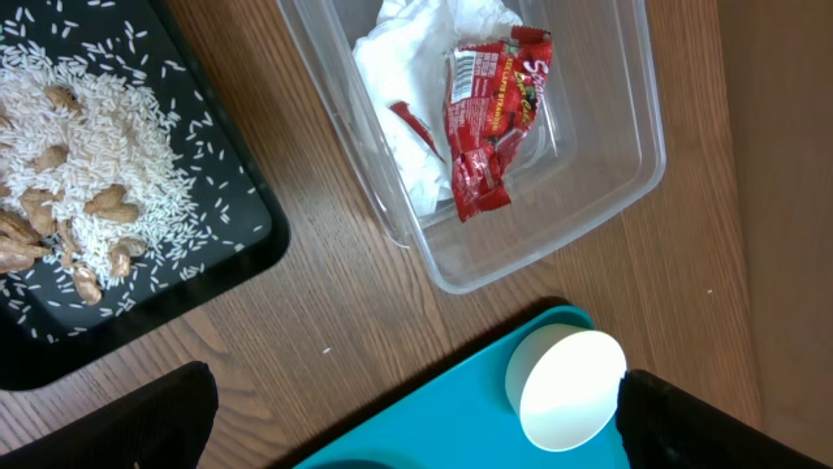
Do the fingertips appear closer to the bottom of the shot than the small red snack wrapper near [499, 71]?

yes

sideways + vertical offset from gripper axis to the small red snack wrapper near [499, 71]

2.0 in right; 1.9 in up

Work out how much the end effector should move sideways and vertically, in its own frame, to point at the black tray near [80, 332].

8.7 in left; 4.1 in down

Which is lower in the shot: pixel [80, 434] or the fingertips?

pixel [80, 434]

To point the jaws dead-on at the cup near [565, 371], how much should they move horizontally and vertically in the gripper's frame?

5.2 in right; 8.1 in down

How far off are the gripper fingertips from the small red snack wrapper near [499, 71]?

8.9 in

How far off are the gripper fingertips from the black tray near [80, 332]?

11.3 in

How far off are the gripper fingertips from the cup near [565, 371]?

12.8 in

